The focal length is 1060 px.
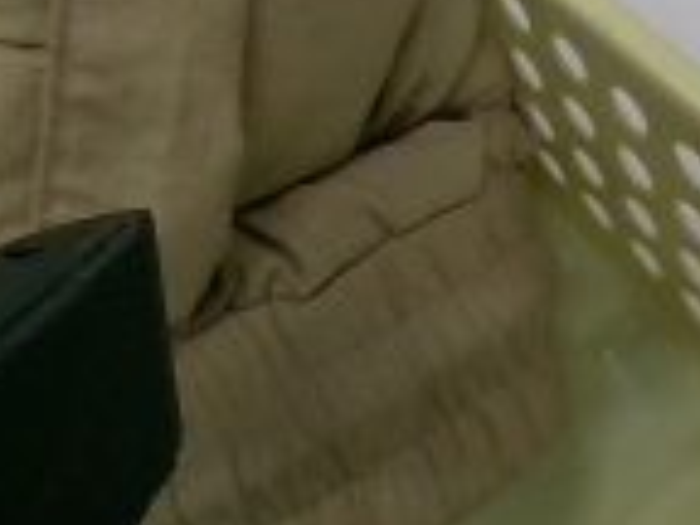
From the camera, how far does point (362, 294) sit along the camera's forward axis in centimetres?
17.4

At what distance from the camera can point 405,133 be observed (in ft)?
0.62

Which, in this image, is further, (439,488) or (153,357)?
(439,488)

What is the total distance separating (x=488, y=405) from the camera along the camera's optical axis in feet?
0.59

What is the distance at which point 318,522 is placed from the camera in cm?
17.0

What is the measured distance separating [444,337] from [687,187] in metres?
0.05

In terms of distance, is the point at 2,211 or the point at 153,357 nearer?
the point at 153,357

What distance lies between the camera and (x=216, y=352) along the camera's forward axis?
0.17m

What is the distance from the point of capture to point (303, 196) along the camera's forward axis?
0.563ft

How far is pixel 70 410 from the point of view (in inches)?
3.19

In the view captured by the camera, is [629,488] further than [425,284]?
Yes

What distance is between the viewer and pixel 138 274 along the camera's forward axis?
0.09 m

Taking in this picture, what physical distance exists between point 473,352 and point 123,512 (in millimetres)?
98

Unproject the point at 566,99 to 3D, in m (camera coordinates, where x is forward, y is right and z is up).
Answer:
(0.183, 0.038, 0.029)

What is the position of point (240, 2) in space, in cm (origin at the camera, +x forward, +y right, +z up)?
(14.4, -1.3, 3.4)

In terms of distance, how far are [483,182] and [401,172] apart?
1.7 cm

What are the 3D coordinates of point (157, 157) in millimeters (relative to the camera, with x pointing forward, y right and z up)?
(144, -23, 13)

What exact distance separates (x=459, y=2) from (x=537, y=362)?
0.06 m

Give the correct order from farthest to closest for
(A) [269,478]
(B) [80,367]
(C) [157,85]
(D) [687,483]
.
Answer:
(D) [687,483]
(A) [269,478]
(C) [157,85]
(B) [80,367]

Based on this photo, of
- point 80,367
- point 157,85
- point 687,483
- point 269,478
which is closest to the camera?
point 80,367

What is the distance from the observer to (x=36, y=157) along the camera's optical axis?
0.471ft
